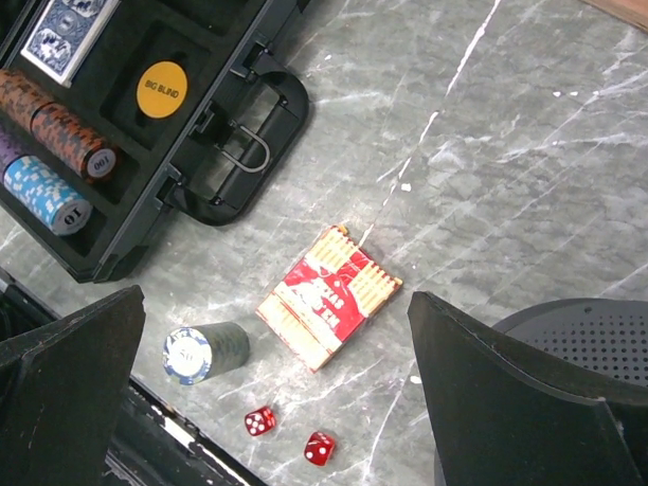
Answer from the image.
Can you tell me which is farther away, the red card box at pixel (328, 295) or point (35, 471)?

the red card box at pixel (328, 295)

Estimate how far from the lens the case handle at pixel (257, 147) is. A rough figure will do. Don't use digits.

thirty-six centimetres

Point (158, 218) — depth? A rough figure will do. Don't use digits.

thirty-eight centimetres

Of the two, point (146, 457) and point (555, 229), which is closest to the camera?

point (555, 229)

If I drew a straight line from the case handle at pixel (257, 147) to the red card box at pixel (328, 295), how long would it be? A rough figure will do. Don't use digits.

thirteen centimetres

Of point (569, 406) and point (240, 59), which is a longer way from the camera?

point (240, 59)

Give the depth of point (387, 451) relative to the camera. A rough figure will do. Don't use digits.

thirty-four centimetres

